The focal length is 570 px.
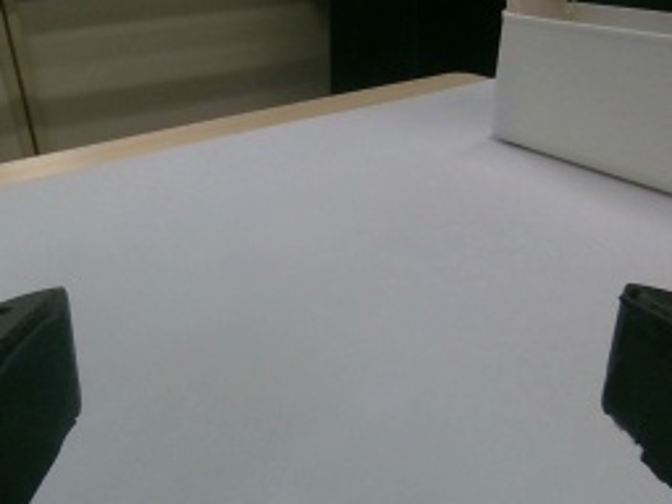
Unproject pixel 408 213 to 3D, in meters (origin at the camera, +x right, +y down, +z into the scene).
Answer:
(0.043, -0.023, 0.356)

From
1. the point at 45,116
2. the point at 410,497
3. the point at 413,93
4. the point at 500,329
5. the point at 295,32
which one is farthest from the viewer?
the point at 295,32

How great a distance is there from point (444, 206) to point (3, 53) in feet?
4.238

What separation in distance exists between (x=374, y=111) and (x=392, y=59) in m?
0.960

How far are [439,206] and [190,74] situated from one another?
1.413 metres

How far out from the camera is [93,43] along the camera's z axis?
139.1 centimetres

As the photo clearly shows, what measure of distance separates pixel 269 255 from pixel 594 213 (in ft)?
0.677

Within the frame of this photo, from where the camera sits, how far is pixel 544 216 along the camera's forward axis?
0.360m

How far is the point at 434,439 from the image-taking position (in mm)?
204

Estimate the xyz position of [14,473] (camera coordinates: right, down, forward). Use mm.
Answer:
(-42, 29, 69)

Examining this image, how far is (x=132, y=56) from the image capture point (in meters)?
1.472

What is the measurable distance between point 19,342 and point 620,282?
29.3 cm

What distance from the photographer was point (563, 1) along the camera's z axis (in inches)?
18.75

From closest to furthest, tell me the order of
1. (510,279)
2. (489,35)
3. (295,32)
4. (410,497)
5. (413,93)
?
(410,497) < (510,279) < (413,93) < (489,35) < (295,32)

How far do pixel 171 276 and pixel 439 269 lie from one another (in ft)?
0.452

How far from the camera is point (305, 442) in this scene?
0.651 ft

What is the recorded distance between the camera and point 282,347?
0.241m

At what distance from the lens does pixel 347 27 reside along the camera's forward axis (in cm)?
145.3

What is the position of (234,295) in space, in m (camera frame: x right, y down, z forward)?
(-0.049, 0.021, 0.272)

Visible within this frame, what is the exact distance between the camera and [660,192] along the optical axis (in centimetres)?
39.7

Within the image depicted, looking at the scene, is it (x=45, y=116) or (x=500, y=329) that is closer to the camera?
(x=500, y=329)

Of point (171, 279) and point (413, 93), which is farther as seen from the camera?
point (413, 93)

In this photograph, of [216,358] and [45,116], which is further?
[45,116]
